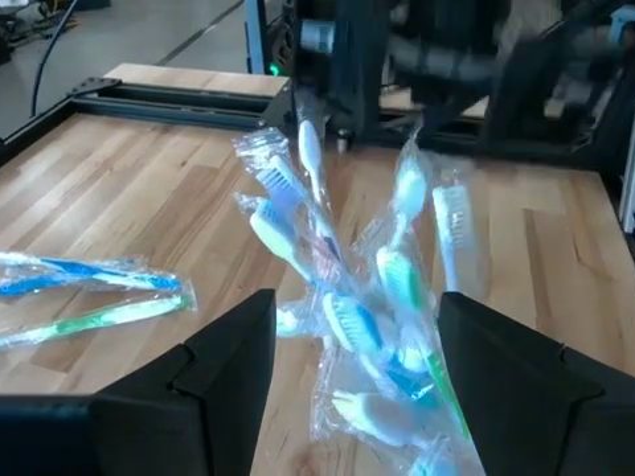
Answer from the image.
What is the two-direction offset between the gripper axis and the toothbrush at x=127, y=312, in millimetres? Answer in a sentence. Move 174 millimeters left and 127 millimeters down.
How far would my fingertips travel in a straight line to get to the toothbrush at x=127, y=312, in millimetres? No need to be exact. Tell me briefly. 311 millimeters away.
